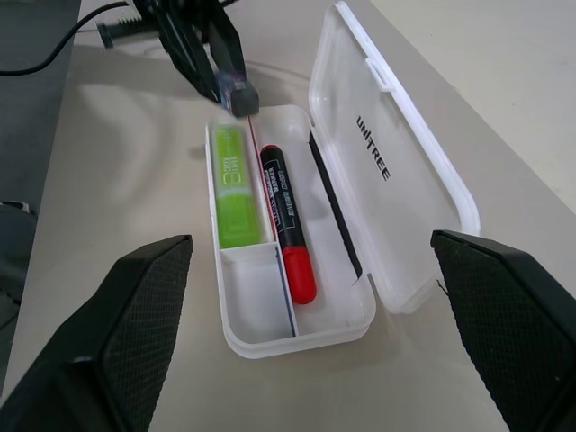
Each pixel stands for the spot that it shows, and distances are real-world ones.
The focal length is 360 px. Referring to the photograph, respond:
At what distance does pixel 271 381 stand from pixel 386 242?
9.7 cm

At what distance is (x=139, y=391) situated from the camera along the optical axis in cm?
6.6

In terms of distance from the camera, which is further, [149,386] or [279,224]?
[279,224]

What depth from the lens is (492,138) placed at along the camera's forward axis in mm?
310

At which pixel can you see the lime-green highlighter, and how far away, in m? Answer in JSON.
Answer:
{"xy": [236, 185], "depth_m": 0.242}

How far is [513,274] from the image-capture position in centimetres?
7.0

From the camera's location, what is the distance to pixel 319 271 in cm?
21.9

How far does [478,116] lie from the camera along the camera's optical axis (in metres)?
0.327

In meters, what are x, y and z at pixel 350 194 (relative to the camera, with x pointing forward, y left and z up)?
(0.241, -0.045, 0.014)

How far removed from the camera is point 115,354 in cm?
5.8

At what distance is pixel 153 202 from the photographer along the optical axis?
0.821 ft

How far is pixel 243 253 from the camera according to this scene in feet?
0.716

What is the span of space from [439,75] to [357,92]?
21.0cm

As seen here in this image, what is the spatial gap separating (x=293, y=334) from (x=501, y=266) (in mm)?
135

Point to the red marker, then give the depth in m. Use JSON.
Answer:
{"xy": [288, 216], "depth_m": 0.226}

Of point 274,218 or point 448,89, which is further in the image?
point 448,89

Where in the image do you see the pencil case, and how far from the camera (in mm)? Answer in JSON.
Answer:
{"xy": [297, 333], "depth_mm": 187}

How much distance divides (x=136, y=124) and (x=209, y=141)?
0.249 ft

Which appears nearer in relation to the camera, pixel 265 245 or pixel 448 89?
pixel 265 245

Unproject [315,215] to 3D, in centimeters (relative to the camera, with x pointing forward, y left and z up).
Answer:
(24.6, -2.2, 0.0)
